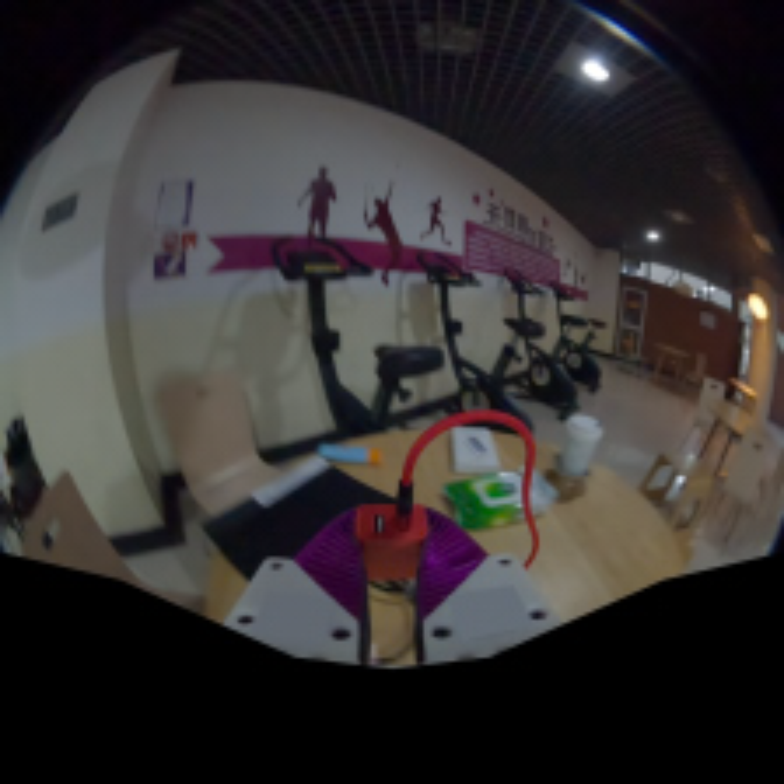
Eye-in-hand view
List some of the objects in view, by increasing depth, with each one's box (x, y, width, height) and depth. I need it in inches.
- black mat: [203, 469, 189, 112], 17.1 in
- green wet wipes pack: [444, 472, 81, 56], 20.5 in
- white paper cup: [560, 413, 42, 63], 21.9 in
- white box: [452, 427, 48, 45], 28.3 in
- wooden chair: [158, 371, 122, 143], 42.7 in
- black exercise bike: [273, 238, 171, 196], 57.6 in
- black exercise bike: [416, 252, 120, 178], 85.5 in
- black exercise bike: [494, 270, 84, 150], 128.1 in
- black exercise bike: [550, 284, 56, 108], 158.5 in

